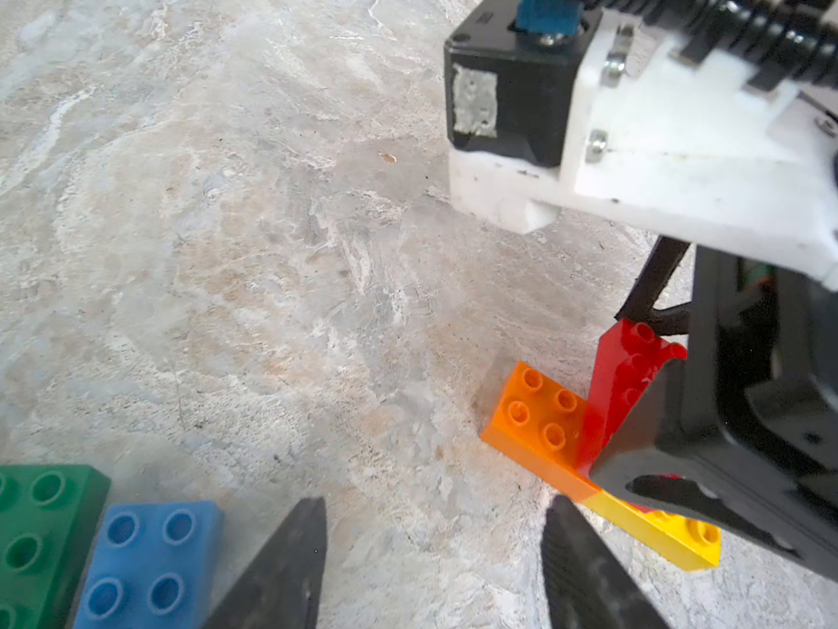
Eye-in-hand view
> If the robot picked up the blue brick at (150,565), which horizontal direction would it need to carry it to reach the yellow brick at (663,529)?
Right.
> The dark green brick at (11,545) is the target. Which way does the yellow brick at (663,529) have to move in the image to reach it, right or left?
Left.
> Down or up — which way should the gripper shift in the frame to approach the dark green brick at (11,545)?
Down.
